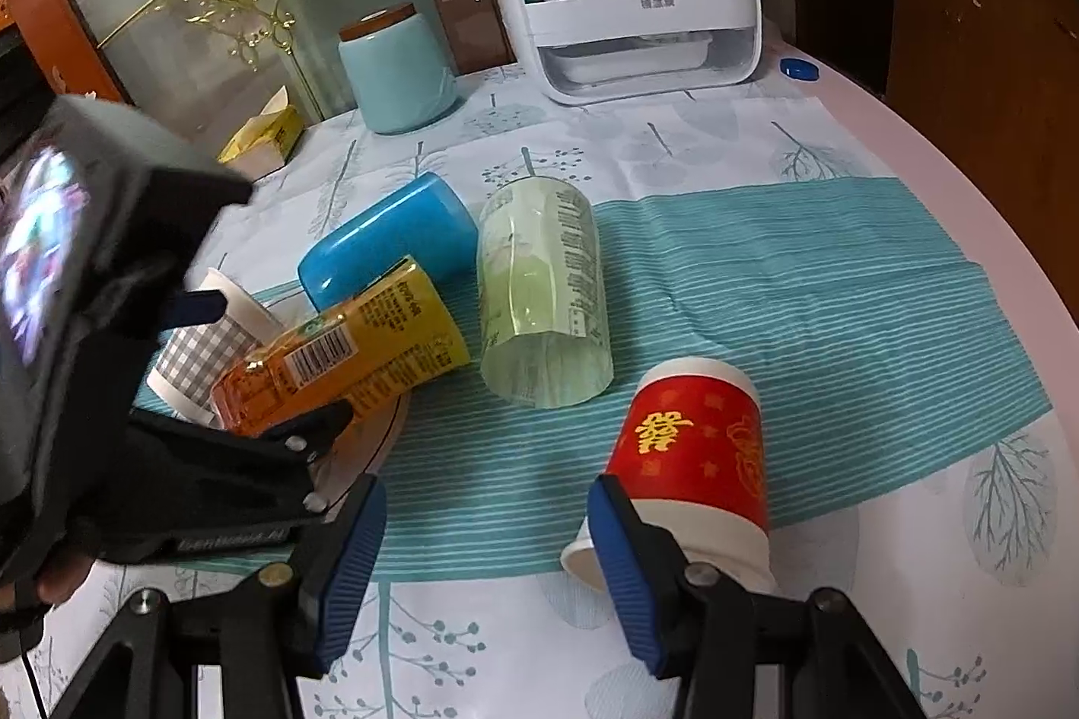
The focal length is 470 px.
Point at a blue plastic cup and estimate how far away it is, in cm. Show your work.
Position in the image: (423, 221)
Edges: (315, 305), (467, 210)
Size in the image = √((467 - 315)² + (305 - 210)²) = 179 px
True size ≈ 10.1 cm
Distance from the camera = focal length × true size / size in the image = 470 × 10.1 / 179 = 26.5 cm
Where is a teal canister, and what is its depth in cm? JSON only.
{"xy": [402, 81], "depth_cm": 41.8}
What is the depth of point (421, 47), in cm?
40.4
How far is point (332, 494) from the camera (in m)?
0.226
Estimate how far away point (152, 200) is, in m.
0.067
